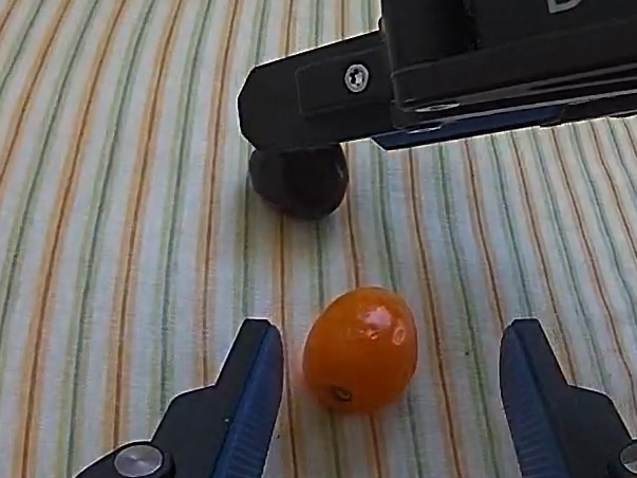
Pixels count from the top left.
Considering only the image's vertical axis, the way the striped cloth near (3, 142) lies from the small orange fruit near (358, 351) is up.
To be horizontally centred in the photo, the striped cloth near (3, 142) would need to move right.
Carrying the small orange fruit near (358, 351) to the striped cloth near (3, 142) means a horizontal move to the left in the frame.
